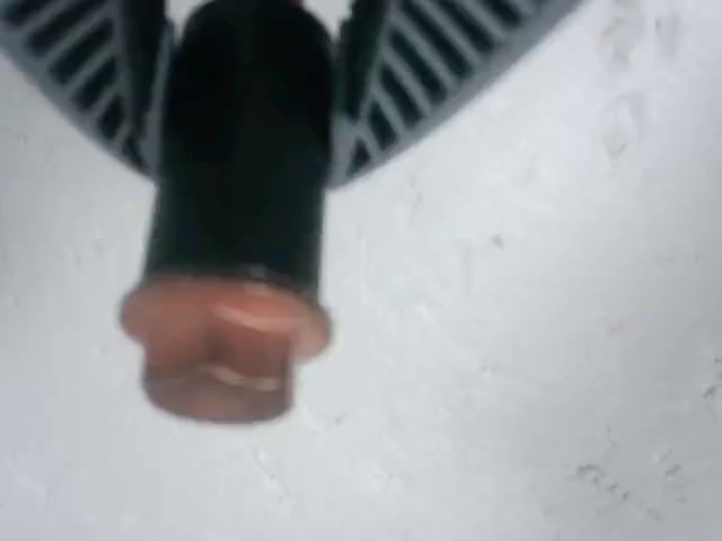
Prompt: Please tell me the depth of the black sleeve located at column 243, row 169 as seen from the camera. Use mm. Just the number.
Response: 102

Prompt: In this image, which is closer: the spot at pixel column 144, row 141 or the spot at pixel column 73, row 426?
Response: spot at pixel column 144, row 141

Prompt: the camera and the spot at pixel column 129, row 488 more than 400 millimetres apart?
Response: Nope.

Prompt: In three-dimensional space, how far apart are the black sleeve located at column 243, row 169 and the spot at pixel column 417, row 415 in mm? Just the number.
Response: 172

Prompt: nearer the camera? the spot at pixel column 254, row 89 or the spot at pixel column 274, row 489
Response: spot at pixel column 254, row 89

Prompt: If I drew a straight line from the spot at pixel column 218, row 276 to the spot at pixel column 274, row 489, how long would it be in mm? Just the number.
Response: 170

